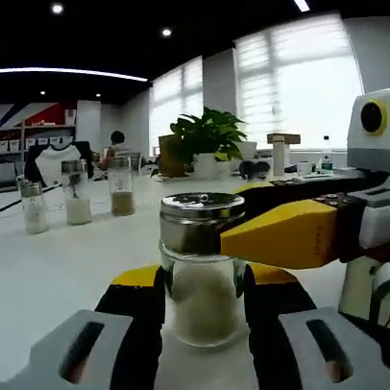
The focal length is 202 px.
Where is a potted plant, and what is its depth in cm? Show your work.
Pixel: (205, 140)
Endpoints: (177, 152), (242, 133)
Size in pixels = √((242 − 177)² + (152 − 133)²) = 68 px
Physical size ≈ 33.2 cm
Distance from the camera = focal length × physical size ÷ size in pixels = 202 × 33.2 ÷ 68 = 98.6 cm
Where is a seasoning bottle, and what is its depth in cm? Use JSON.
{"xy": [202, 280], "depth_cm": 8.4}
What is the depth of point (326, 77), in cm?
179.7
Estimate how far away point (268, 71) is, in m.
2.287
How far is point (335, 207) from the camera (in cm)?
6.9
